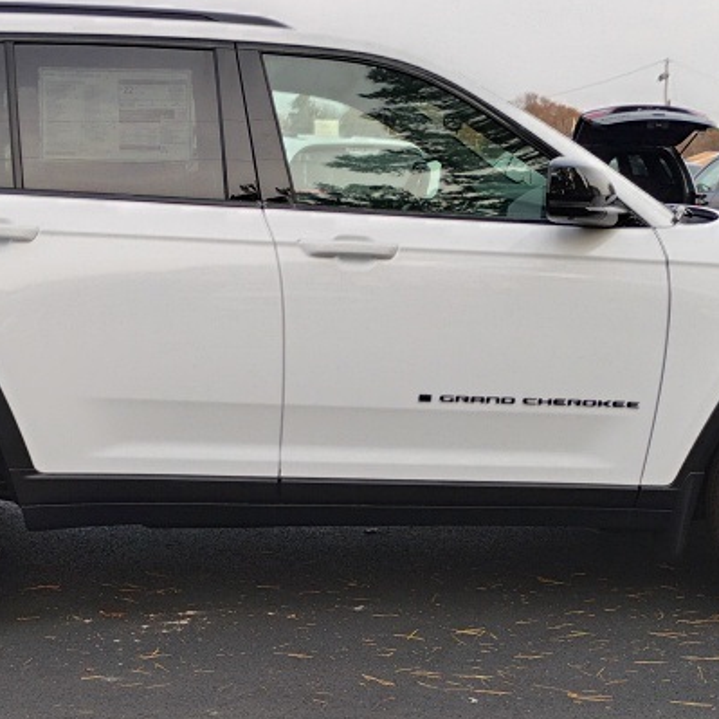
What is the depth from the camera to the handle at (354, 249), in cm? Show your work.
Edge pixels: (299, 245), (397, 251)
Real size parallel to the image plane: about 27.5 cm
Size in pixels = sqrt((397 - 299)^2 + (251 - 245)^2) = 98 px
Focal length: about 1490 px
Depth = focal length * real size / size in pixels = 1490 * 27.5 / 98 = 418.1 cm
